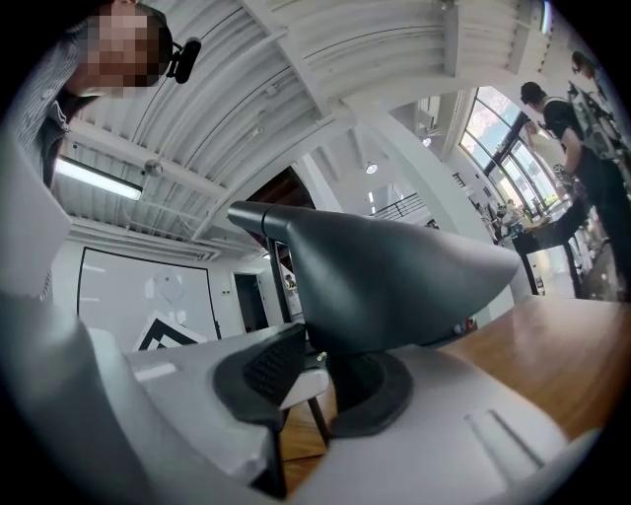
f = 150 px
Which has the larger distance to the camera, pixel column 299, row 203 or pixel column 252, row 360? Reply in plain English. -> Of pixel column 299, row 203 and pixel column 252, row 360, the more distant from the viewpoint is pixel column 299, row 203.
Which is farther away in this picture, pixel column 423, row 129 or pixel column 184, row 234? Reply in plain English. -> Of pixel column 423, row 129 and pixel column 184, row 234, the one farther from the camera is pixel column 423, row 129.
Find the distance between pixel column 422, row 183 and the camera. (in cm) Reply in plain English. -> Pixel column 422, row 183 is at a depth of 87 cm.
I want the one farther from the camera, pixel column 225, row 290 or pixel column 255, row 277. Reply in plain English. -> Of the pair pixel column 225, row 290 and pixel column 255, row 277, the one farther out is pixel column 255, row 277.
